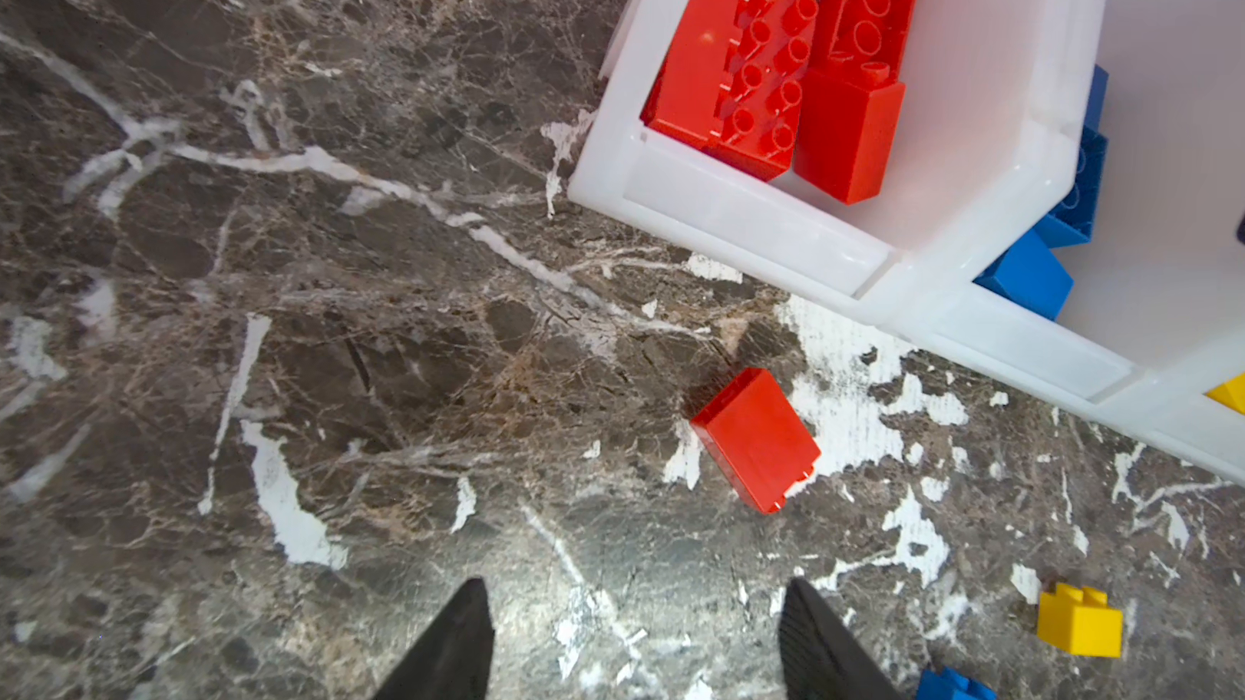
**When handing tools across in bottom-to-top image order, which of the red brick located at (x=756, y=440) or the small yellow brick located at (x=1078, y=622) passes over first?**
the small yellow brick

**In OpenGL-style texture coordinates with v = 0 at the bottom of the image, which has the smaller v, the small yellow brick located at (x=1078, y=622) or the red brick located at (x=756, y=440)?**
the small yellow brick

